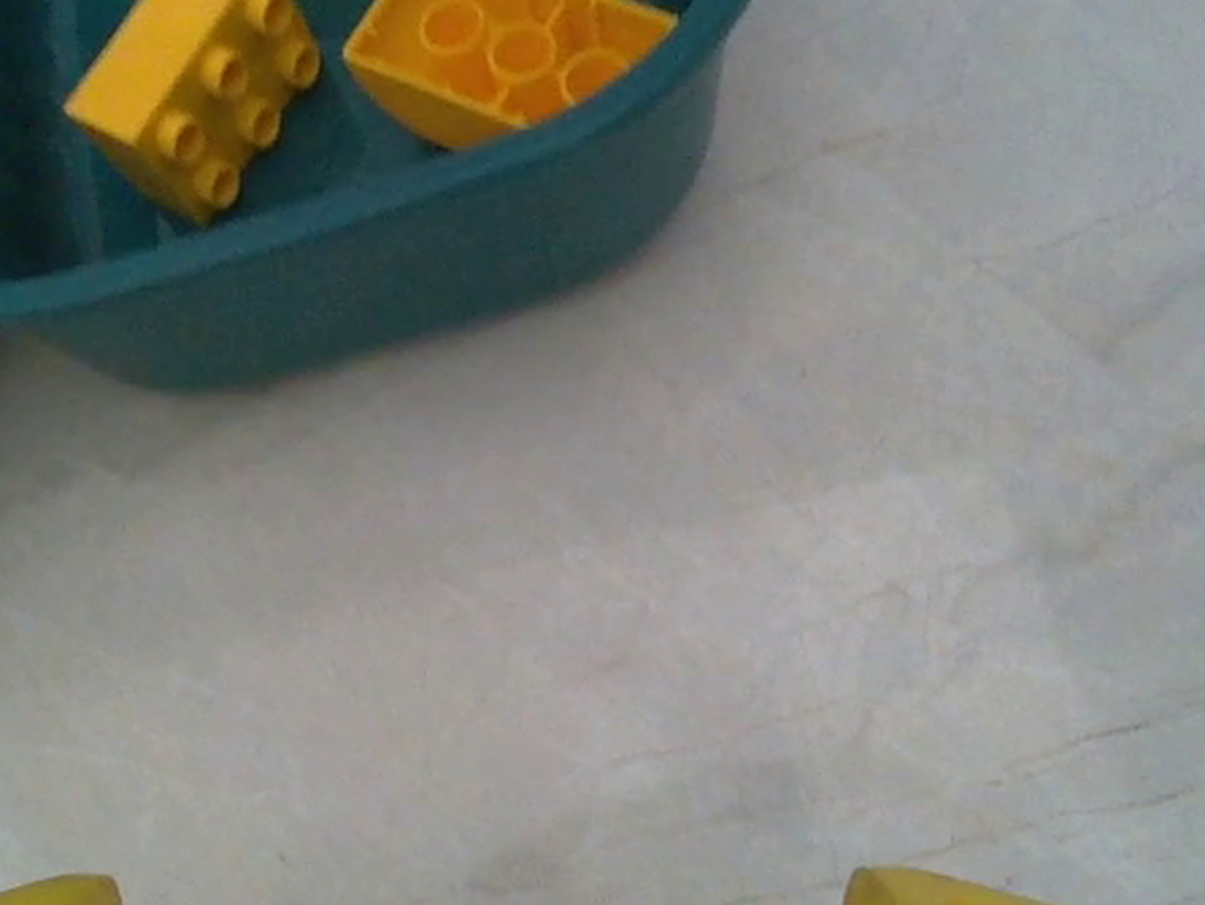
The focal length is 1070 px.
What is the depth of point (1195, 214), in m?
0.187
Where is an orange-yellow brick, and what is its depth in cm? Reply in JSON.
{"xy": [190, 90], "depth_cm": 20.7}
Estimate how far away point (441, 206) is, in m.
0.150
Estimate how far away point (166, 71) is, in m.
0.204
